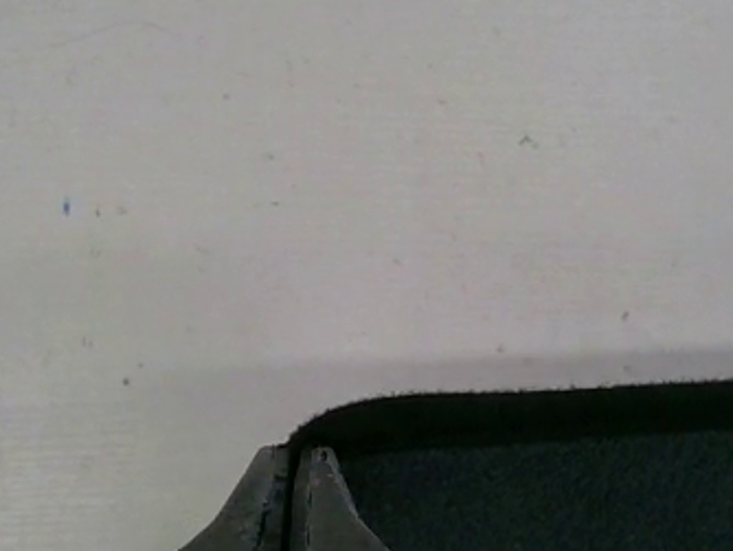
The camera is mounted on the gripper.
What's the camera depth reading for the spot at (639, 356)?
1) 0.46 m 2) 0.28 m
2)
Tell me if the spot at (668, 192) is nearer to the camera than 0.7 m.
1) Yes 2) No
1)
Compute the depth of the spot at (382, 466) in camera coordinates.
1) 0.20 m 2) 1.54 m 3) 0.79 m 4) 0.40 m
1)
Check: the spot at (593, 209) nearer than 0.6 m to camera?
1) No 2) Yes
2)
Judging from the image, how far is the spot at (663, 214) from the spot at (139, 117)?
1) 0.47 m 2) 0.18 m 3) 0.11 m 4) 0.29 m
2)
